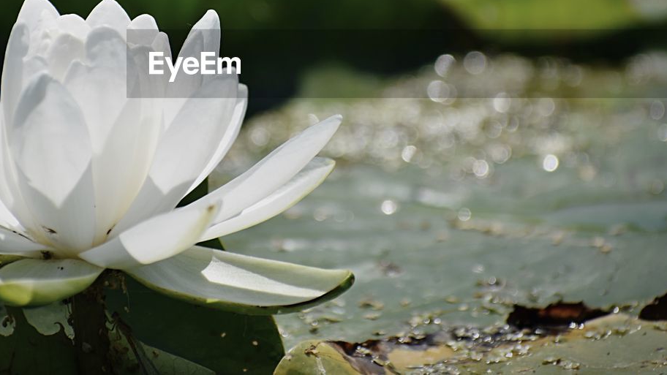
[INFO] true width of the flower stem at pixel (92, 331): 0.7 centimetres
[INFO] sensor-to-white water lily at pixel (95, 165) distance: 28.8 centimetres
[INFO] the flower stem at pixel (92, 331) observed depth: 29.3 centimetres
